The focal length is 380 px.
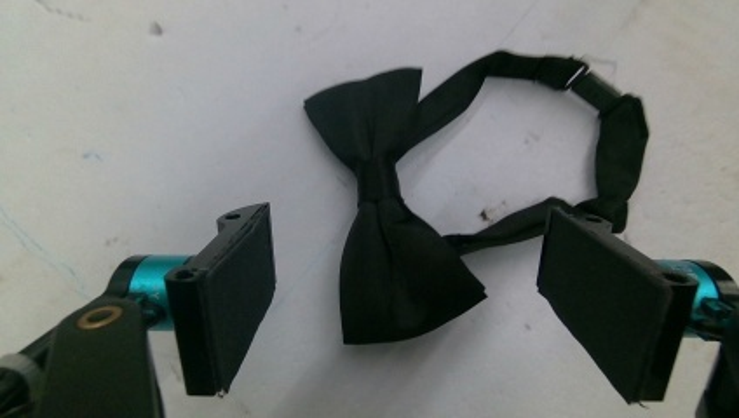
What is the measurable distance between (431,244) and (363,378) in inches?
2.18

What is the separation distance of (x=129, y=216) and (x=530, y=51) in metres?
0.180

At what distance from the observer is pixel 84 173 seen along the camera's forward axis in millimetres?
144

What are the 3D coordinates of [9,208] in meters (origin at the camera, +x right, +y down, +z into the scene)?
(-0.134, 0.000, 0.140)

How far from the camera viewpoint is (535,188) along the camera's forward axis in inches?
6.05

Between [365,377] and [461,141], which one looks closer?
[365,377]

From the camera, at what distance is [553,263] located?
96mm

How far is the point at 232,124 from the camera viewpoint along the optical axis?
0.152 meters

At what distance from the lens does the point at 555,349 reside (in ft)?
0.463

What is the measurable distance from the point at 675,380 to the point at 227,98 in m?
0.203

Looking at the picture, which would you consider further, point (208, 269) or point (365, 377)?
point (365, 377)

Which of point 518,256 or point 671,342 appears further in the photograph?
point 518,256

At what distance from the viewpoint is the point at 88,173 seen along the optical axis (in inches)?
5.67

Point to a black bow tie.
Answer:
(384, 253)

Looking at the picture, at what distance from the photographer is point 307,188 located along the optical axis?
148 millimetres

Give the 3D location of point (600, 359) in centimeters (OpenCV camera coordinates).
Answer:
(4.8, 3.2, 7.9)

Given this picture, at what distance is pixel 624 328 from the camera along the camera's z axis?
0.237ft

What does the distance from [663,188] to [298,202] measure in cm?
15.1
